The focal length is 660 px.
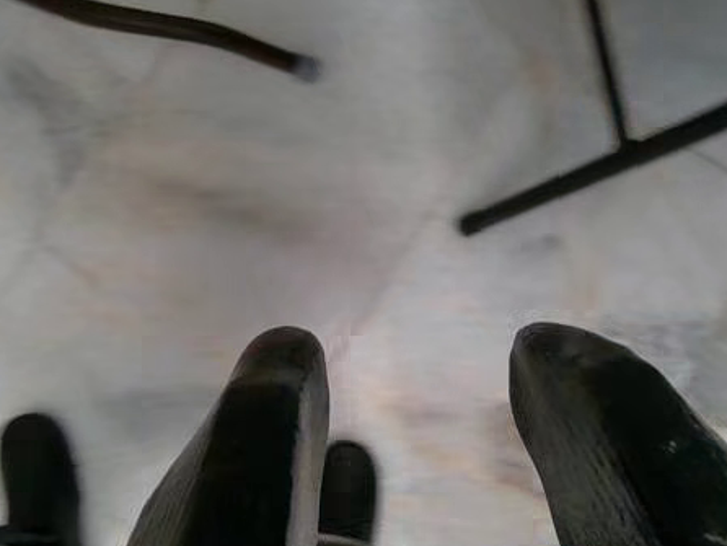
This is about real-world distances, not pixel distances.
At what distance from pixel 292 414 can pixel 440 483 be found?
2.028 feet

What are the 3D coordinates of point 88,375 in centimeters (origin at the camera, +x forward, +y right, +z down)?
(64.9, -27.3, 10.3)

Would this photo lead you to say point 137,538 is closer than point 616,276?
Yes

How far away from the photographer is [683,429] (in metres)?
0.065

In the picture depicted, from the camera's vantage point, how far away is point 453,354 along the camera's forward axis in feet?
2.199

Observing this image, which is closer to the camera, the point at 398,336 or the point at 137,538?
the point at 137,538

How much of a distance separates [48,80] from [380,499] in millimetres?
556

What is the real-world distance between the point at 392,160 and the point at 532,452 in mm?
616

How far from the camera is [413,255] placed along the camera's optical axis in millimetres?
683

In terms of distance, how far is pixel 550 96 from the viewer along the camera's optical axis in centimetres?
72.0

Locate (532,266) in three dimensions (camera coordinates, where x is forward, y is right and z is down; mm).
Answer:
(689, 174, -6)

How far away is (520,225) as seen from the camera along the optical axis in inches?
27.35

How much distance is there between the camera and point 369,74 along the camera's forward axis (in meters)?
0.713

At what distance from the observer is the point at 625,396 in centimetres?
7.0

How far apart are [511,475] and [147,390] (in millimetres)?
372

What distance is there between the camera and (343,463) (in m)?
0.635

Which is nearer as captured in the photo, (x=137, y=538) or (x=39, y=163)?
(x=137, y=538)

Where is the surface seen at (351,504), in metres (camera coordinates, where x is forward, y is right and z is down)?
(0.618, -0.012, 0.221)

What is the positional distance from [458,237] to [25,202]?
44.8 cm

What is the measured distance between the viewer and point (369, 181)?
693 millimetres

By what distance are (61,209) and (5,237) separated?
0.205 ft
